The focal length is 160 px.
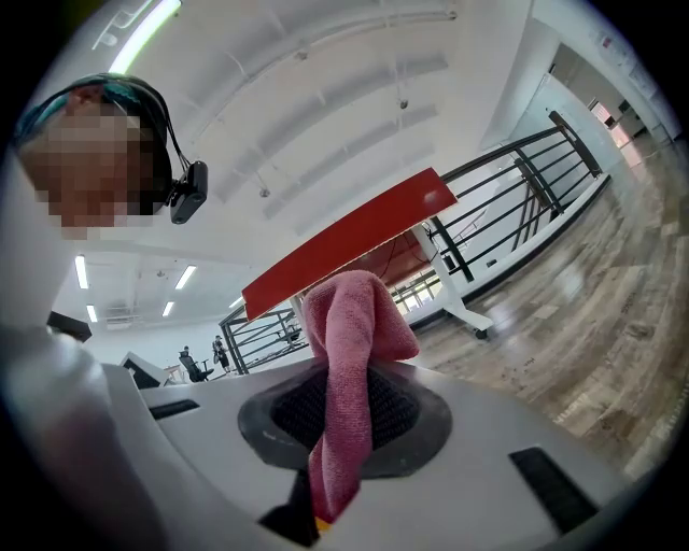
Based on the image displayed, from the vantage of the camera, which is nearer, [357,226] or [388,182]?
[357,226]

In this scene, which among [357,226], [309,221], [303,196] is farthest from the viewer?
[309,221]

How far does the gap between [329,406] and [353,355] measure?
0.034 m

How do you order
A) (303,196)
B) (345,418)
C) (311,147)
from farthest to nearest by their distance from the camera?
(303,196), (311,147), (345,418)

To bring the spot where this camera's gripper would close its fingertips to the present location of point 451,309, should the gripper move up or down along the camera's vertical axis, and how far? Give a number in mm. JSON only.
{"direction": "down", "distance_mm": 166}

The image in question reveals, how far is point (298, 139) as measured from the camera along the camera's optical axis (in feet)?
8.581

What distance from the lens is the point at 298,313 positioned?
1.090 m

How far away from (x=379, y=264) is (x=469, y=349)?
79.3 centimetres

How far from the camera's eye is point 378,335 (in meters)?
0.109

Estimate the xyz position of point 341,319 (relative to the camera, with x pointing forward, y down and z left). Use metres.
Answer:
(0.101, 0.027, 0.004)

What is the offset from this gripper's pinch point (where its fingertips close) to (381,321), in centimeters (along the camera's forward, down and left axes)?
(0.3, -2.2, -3.0)

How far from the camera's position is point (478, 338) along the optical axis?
0.569 m

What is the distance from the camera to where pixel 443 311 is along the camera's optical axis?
3.553 feet

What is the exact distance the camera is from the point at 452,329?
2.656 feet

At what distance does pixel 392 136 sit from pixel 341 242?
4459 millimetres

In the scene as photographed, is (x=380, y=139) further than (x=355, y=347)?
Yes

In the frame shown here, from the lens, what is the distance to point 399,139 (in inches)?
135.78

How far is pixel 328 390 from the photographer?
8.5cm

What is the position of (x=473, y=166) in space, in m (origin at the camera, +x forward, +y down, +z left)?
(1.110, -1.020, -1.153)

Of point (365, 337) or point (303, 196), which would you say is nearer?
point (365, 337)

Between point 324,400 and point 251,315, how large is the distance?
3.055 ft

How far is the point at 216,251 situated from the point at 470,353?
11.553 ft

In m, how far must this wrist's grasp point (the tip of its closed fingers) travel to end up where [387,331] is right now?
0.037

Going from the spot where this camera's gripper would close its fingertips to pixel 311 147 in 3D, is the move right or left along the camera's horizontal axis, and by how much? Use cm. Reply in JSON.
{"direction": "left", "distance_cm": 77.6}

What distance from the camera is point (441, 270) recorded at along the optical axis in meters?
0.836

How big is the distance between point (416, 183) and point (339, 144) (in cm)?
366.1

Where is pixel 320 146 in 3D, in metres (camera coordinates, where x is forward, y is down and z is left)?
(2.979, -2.834, 0.610)
